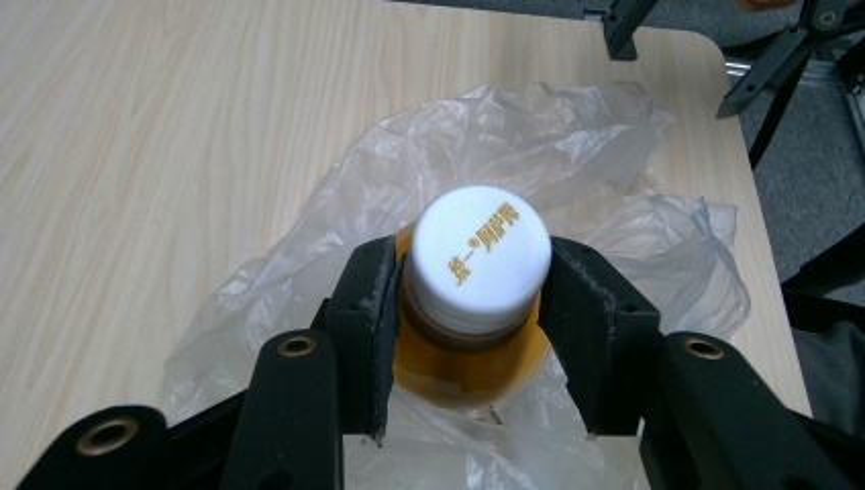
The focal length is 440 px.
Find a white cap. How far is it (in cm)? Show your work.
Location: (478, 258)
Endpoints: (461, 330), (496, 188)
Apparent size = √((496 - 461)² + (330 - 188)²) = 146 px
Real size ≈ 2.7 cm
Distance = focal length × real size / apparent size = 440 × 2.7 / 146 = 8.1 cm
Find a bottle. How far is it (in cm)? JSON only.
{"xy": [472, 344], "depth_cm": 8.9}
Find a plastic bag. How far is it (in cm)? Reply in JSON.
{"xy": [551, 141], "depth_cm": 26.8}
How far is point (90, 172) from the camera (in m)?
0.283
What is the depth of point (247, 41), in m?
0.333
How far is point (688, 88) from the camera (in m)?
0.335
